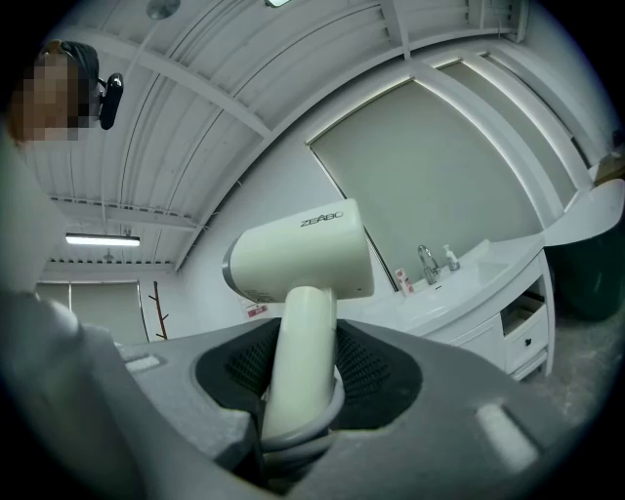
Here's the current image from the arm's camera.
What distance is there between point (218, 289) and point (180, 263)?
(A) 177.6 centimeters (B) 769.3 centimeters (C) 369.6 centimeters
A
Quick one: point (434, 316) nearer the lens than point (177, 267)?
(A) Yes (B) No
A
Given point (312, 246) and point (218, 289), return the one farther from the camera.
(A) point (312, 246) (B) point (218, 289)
B
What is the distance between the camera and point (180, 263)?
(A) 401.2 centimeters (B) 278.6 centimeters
B
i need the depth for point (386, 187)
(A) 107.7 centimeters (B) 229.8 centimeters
A
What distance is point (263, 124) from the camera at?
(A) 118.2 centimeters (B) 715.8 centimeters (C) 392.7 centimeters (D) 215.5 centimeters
A
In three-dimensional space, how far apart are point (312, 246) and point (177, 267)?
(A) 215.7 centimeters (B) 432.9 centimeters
B
